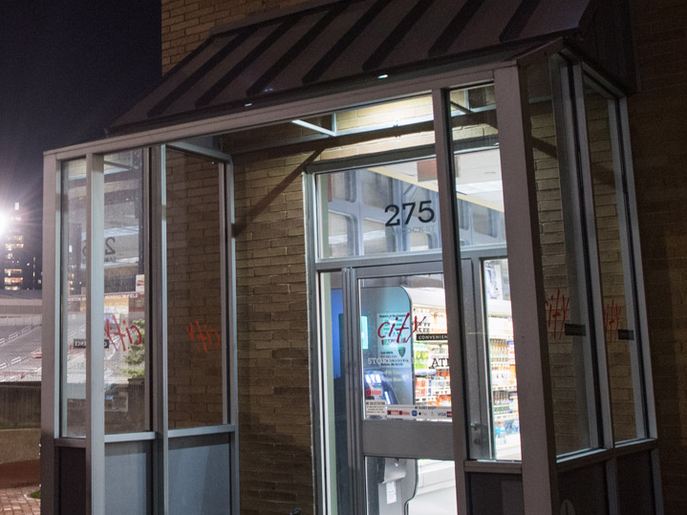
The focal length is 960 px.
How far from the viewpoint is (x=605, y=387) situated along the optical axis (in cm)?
595

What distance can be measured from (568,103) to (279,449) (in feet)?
11.9

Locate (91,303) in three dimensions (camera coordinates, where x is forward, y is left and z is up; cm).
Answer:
(666, 178, -33)

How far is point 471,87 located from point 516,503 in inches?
85.0

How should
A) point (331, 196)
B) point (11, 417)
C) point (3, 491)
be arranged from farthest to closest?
point (11, 417), point (3, 491), point (331, 196)

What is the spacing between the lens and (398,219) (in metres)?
7.67

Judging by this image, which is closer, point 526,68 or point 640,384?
point 526,68

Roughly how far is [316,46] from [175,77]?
4.50ft

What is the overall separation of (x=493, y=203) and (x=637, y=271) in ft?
3.36

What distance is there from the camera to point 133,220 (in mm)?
7394

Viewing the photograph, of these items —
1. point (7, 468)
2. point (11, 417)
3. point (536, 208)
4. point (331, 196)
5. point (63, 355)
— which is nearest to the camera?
point (536, 208)

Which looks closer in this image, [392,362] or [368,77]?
[368,77]

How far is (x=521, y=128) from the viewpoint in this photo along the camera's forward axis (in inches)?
202

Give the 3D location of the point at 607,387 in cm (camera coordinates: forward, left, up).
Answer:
(595, -142, -71)

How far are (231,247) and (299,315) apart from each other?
2.74ft

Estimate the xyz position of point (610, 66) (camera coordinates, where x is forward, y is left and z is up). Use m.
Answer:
(6.43, -1.62, 1.22)

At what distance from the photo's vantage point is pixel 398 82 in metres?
5.62

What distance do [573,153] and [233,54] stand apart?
9.45ft

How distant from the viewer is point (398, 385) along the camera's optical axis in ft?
24.7

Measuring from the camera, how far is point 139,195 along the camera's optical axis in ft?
24.6

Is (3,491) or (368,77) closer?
(368,77)

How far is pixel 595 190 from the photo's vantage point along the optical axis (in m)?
6.42

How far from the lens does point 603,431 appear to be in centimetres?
584
